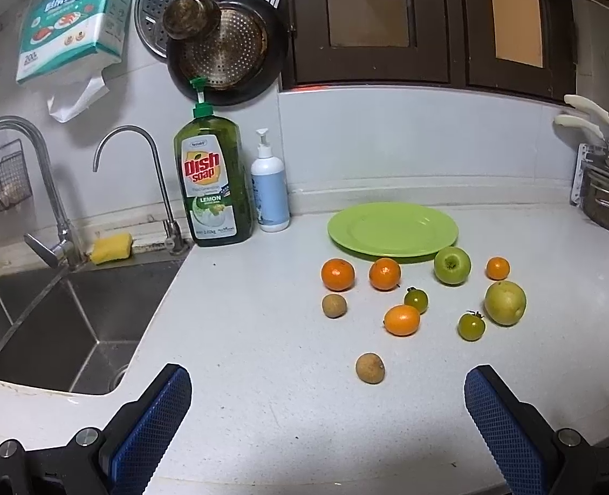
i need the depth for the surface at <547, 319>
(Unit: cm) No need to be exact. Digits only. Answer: 32
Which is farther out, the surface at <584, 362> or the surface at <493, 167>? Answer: surface at <493, 167>
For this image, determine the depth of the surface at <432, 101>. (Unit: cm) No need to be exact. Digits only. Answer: 59
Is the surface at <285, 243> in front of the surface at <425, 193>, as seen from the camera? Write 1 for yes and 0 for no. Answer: 1
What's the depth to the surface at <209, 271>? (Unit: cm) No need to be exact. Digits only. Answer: 50
